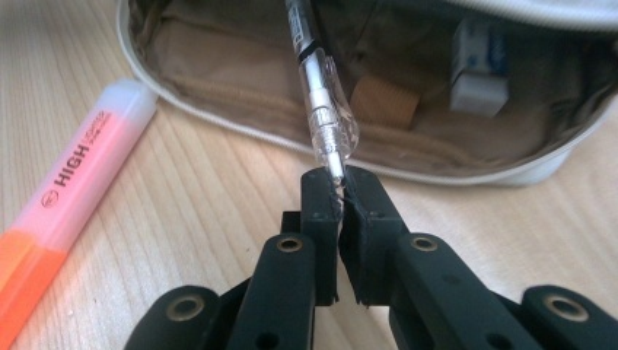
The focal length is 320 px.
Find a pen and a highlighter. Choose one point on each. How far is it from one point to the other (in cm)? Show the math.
Pen: at (333, 127), depth ≈ 9.9 cm
Highlighter: at (37, 239), depth ≈ 12.1 cm
Difference across the image ≈ 11.9 cm
Depth difference = 12.1 - 9.9 = 2.2 cm
Straight-line distance = √(difference across the image² + depth difference²) = √(11.9² + 2.2²) = 12.1 cm
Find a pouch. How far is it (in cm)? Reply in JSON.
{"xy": [209, 51], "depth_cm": 16.1}
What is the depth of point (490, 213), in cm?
12.0
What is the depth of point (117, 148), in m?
0.14
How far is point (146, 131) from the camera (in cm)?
15.3
